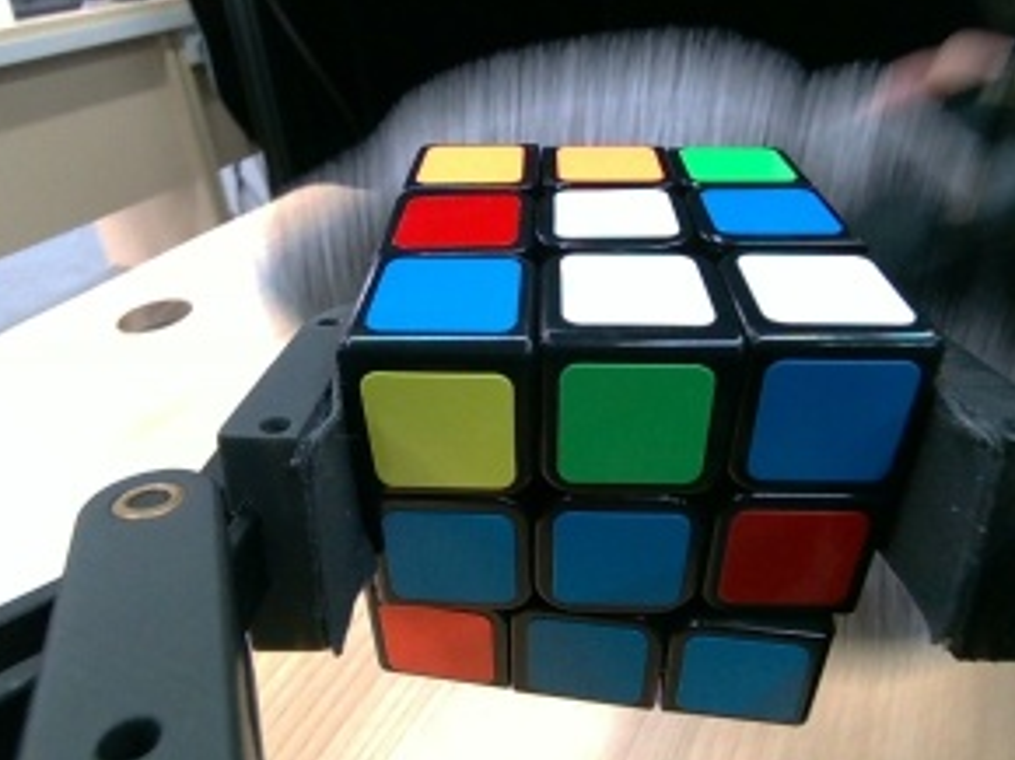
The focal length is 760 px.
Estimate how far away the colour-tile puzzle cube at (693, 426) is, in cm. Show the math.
Real size: about 6.0 cm
Edges: (343, 386), (910, 451)
Apparent size = sqrt((910 - 343)^2 + (451 - 386)^2) = 571 px
Depth = focal length * real size / apparent size = 760 * 6.0 / 571 = 8.0 cm
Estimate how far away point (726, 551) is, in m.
0.085
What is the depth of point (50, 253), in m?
1.661
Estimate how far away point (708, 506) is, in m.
0.084
